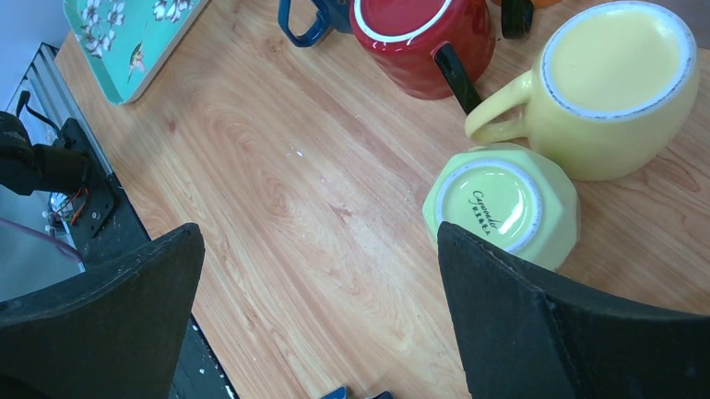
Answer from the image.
What direction should the gripper shift laterally to get farther from the yellow mug at (608,88)?
A. left
B. right
=> A
Relative to the red mug at (423,29), is the gripper positioned on the left or the right in this image?
A. right
B. left
=> B
Moving 20 cm along the pointing direction, do the gripper's fingertips overshoot the red mug at (423,29)?
A. No
B. Yes
=> B
